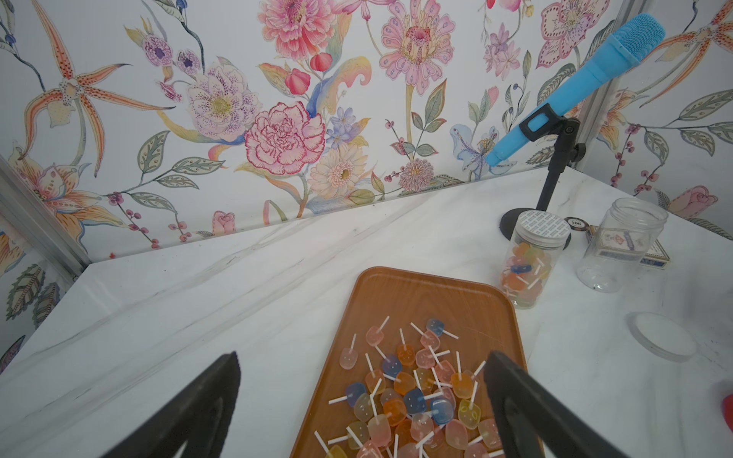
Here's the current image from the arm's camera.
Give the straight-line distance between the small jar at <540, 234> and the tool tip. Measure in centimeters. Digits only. 28.8
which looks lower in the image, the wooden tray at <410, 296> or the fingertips the fingertips
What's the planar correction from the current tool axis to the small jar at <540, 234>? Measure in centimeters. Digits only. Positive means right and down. [20.5, 5.6]
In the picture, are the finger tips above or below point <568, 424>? above
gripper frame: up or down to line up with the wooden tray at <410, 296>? down
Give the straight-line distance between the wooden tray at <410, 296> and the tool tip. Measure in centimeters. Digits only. 29.9
